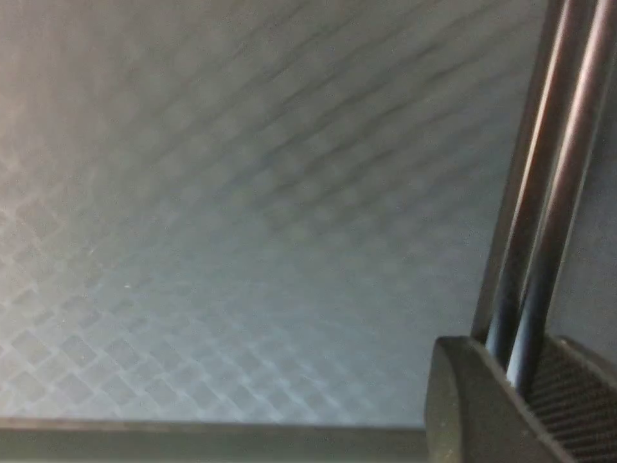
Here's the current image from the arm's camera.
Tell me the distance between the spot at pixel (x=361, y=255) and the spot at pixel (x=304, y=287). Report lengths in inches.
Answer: 0.7 inches
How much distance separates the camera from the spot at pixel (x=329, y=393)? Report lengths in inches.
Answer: 6.5 inches
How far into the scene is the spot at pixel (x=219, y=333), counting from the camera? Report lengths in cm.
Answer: 16.4 centimetres
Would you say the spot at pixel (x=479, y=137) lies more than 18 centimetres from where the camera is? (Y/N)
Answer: N
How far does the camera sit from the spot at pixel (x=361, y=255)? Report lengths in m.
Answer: 0.157 metres
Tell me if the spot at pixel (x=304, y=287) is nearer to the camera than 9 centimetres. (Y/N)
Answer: N
